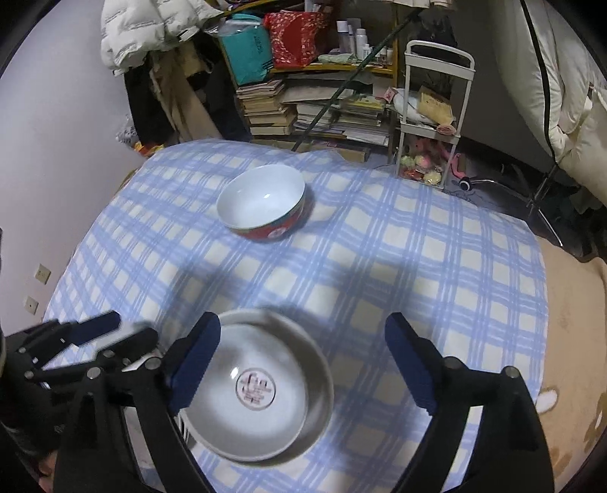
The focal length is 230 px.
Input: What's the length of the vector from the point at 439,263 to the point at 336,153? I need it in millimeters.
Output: Roughly 294 millimeters.
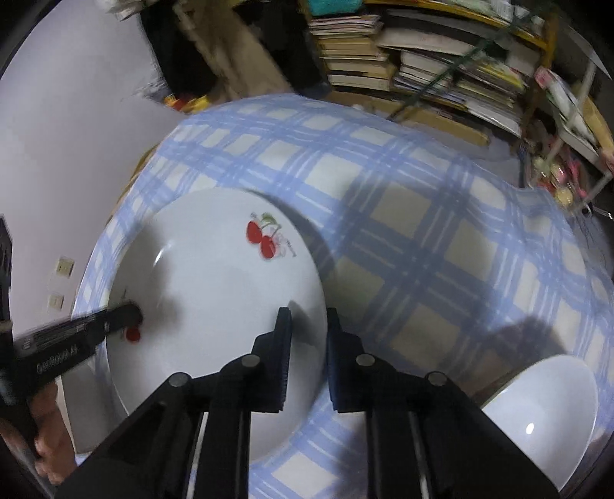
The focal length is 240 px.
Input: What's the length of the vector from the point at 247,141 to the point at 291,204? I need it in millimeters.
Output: Roughly 93 millimeters.
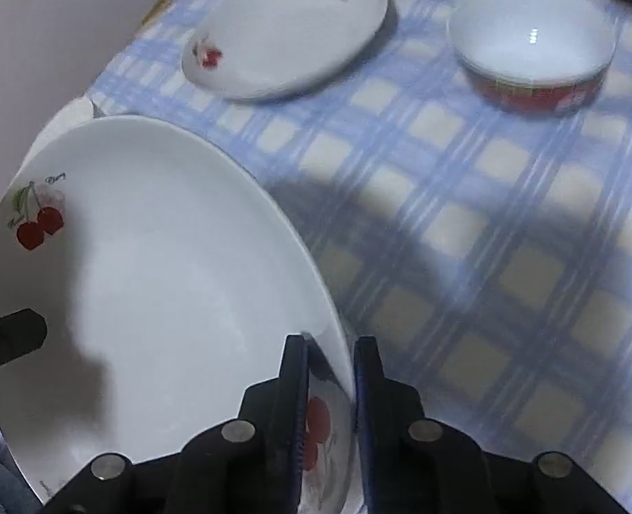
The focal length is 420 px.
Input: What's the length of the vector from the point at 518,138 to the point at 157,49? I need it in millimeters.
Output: Roughly 392 millimeters.
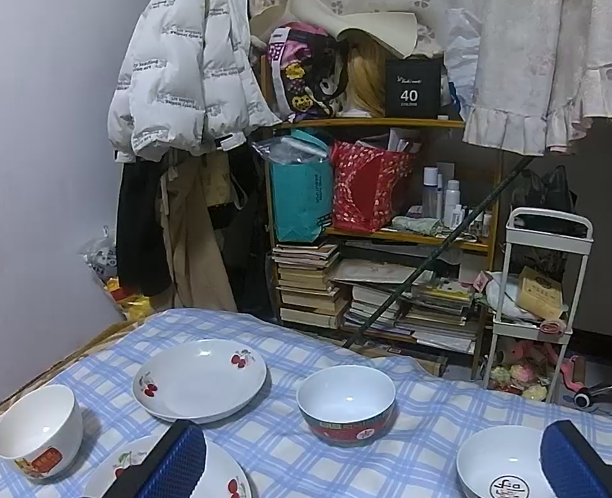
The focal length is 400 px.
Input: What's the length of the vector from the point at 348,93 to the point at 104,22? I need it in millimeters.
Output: Roughly 983 millimeters.
